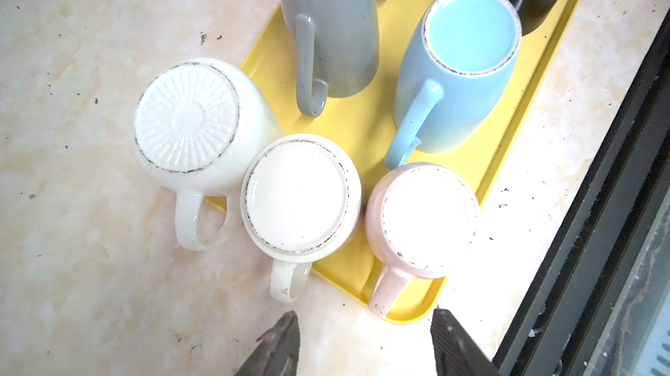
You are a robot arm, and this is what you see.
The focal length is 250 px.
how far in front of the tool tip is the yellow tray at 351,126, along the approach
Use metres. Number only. 0.19
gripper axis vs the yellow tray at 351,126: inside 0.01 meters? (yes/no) no
